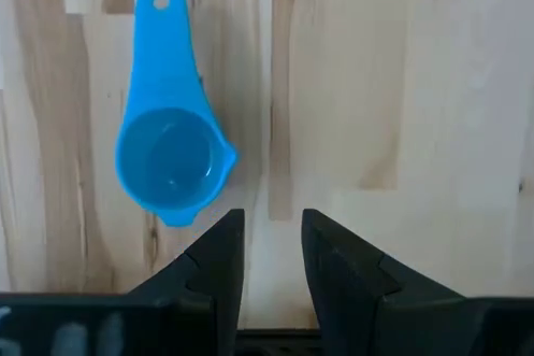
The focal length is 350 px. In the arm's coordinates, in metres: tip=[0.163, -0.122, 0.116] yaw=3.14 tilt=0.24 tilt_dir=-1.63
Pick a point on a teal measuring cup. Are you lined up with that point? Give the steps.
Teal measuring cup: pixel (169, 162)
Where the gripper would land: (258, 172)
Error right in the picture ≈ -0.058 m
Error up in the picture ≈ 0.009 m
Picture right, in the arm's axes = (cos(yaw), sin(yaw)) = (cos(3.14), sin(3.14)) = (-1.000, 0.002)
Picture up, in the arm's axes = (-sin(yaw), cos(yaw)) = (-0.002, -1.000)
Move = error right · picture right + error up · picture up = -0.058 · (-1.000, 0.002) + 0.009 · (-0.002, -1.000) = (0.058, -0.009) m
New position = tip + move = (0.163, -0.122) + (0.058, -0.009) = (0.221, -0.131) m
Distance to move = √(0.058² + (-0.009)²) = 0.059 m
Lined up (within 0.02 m)? 0.059 ≥ 0.02, so no
